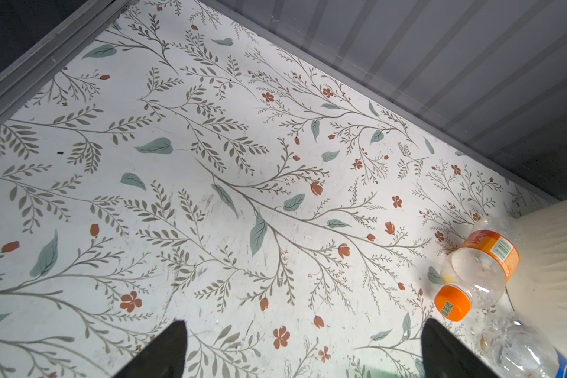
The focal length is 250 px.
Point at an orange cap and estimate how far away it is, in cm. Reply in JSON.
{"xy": [452, 303], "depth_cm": 26.0}
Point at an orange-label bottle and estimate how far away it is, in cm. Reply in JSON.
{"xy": [487, 241], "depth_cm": 29.6}
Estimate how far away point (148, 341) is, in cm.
19.5
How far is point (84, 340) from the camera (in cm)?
18.3
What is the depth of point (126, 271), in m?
0.206
